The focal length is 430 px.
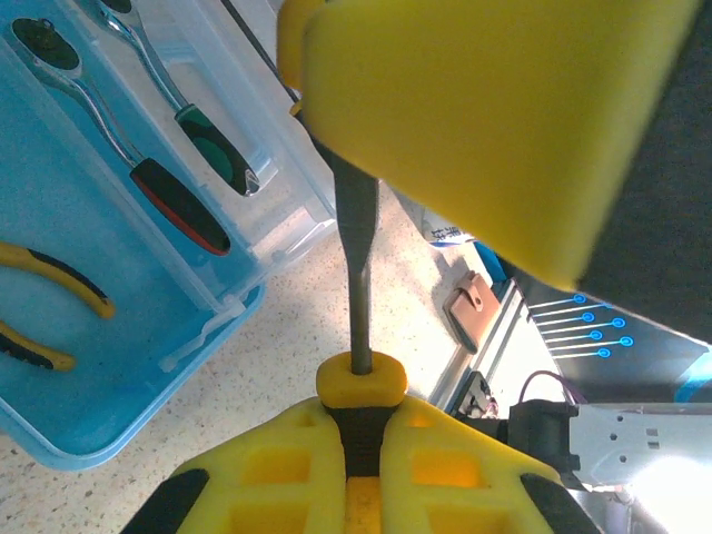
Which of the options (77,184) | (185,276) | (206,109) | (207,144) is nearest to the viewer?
(185,276)

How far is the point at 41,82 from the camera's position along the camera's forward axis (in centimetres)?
21.0

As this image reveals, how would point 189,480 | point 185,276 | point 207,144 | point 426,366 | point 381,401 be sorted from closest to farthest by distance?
1. point 189,480
2. point 381,401
3. point 185,276
4. point 207,144
5. point 426,366

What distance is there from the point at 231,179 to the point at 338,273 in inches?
7.68

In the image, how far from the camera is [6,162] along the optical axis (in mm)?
261

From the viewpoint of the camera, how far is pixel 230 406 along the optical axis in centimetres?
33.2

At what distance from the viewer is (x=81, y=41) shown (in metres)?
0.24

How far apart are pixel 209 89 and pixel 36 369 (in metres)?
0.26

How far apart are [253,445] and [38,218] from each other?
0.27 meters

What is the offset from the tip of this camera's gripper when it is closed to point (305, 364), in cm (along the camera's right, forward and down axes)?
(-4.7, 29.7, 5.4)

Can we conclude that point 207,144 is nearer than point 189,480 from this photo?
No

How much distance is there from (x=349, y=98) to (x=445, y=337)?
52.8 centimetres

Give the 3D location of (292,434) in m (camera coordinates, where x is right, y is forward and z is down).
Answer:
(-0.011, 0.074, 0.029)

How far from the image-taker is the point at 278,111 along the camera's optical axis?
28.0 cm

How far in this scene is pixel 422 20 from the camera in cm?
4.2

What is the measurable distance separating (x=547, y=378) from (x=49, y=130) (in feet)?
2.50

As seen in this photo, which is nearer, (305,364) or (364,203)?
(364,203)

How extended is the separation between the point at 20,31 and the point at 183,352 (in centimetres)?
17.6

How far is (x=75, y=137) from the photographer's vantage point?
21.8 centimetres

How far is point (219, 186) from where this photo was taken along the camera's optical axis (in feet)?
1.21

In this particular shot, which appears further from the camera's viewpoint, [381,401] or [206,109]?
[206,109]

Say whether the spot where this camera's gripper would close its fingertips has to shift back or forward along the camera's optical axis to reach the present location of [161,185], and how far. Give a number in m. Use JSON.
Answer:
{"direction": "forward", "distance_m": 0.146}

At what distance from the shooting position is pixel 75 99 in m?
0.22

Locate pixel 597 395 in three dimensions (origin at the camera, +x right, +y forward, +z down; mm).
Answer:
(423, 751, 226)

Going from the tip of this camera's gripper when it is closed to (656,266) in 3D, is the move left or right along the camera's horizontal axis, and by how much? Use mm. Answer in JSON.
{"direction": "right", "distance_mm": 30}

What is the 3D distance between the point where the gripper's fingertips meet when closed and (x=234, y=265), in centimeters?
19.8

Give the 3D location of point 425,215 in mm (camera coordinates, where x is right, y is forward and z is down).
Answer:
(91, 568, -67)
